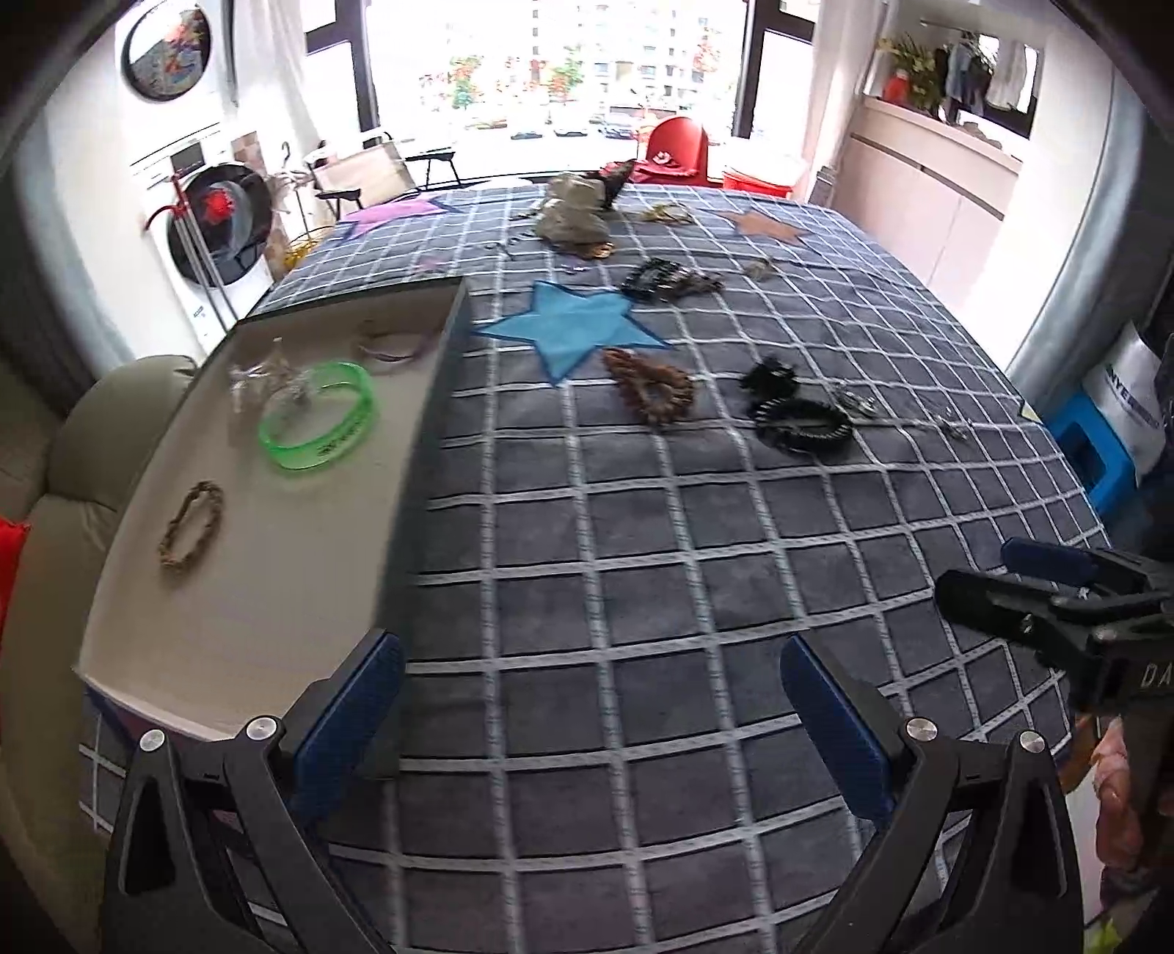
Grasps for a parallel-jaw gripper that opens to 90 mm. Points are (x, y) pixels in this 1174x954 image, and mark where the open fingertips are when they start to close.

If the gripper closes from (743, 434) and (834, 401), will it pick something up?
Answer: Yes

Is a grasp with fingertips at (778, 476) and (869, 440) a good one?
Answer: No

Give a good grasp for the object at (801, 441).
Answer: [[737, 429], [859, 423]]

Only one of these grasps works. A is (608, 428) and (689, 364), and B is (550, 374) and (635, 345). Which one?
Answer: A

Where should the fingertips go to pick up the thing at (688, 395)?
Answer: [[575, 407], [707, 370]]

